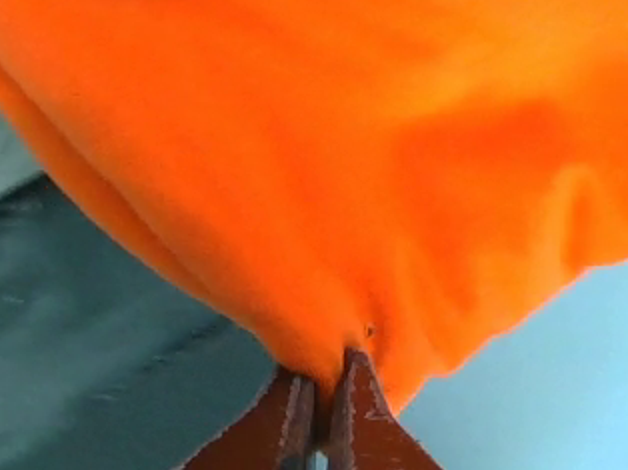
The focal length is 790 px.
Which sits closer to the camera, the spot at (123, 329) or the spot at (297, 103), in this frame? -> The spot at (297, 103)
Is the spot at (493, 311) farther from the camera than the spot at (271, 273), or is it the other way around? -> The spot at (493, 311)
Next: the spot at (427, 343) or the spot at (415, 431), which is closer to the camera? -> The spot at (427, 343)
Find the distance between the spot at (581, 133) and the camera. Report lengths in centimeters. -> ~16.8 cm
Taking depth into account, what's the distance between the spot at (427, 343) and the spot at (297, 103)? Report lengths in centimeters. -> ~5.5 cm
